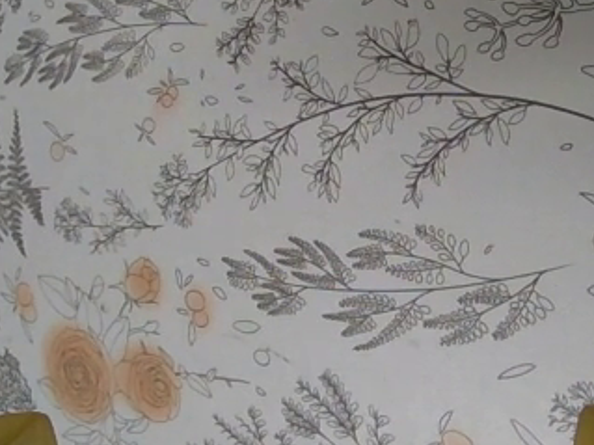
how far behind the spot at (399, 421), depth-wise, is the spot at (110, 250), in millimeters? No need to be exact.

61 mm

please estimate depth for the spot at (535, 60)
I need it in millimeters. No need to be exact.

181 mm

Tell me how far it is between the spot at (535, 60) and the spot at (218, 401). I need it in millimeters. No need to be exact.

156 mm

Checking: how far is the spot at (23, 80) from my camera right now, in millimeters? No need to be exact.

296 mm

